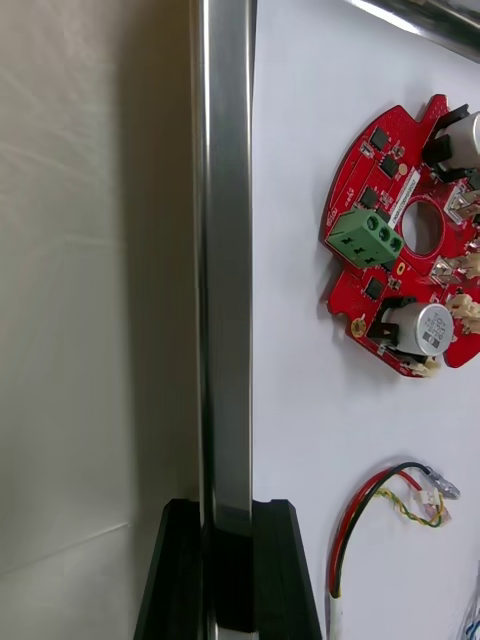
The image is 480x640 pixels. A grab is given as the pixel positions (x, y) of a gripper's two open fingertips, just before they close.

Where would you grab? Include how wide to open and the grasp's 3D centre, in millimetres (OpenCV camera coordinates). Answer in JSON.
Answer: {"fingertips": [[338, 270], [386, 211]], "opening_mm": 33, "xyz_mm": [50, -31, 151]}

